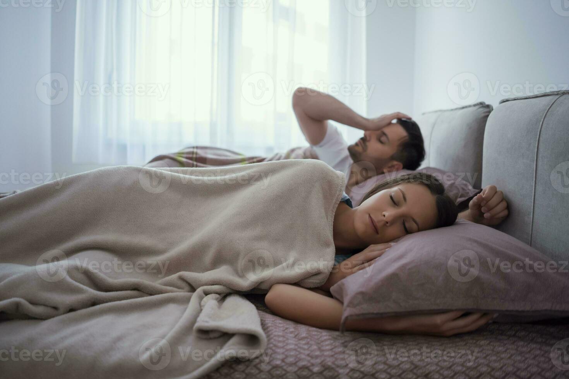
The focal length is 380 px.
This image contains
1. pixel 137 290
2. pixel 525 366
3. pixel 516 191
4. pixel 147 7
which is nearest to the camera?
pixel 525 366

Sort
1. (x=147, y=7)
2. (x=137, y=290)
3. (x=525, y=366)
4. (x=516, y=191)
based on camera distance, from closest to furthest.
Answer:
(x=525, y=366) → (x=137, y=290) → (x=516, y=191) → (x=147, y=7)

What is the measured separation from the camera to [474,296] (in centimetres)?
77

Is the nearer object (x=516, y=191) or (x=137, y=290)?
(x=137, y=290)

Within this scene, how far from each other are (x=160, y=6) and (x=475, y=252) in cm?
282

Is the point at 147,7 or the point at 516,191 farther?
the point at 147,7

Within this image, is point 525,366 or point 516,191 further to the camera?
point 516,191

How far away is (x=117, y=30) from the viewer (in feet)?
9.16

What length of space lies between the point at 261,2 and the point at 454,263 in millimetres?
2737

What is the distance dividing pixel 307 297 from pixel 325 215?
0.95 feet

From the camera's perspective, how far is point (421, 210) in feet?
3.45

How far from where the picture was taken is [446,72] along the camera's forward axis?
237cm

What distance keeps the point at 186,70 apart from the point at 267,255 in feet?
7.51

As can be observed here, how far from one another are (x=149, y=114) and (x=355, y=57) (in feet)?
5.61

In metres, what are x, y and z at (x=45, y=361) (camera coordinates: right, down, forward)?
(-0.43, 0.31, 0.69)

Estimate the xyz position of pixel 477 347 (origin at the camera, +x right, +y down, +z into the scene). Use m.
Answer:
(0.40, 0.33, 0.78)

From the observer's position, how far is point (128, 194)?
107 cm

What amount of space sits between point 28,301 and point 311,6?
2.91m

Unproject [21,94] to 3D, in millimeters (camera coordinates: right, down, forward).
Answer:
(-1788, -643, 2564)

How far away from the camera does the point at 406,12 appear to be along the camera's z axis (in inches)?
118

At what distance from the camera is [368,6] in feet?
9.93

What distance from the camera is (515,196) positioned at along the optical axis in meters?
1.14

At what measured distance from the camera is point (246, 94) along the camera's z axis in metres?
2.97
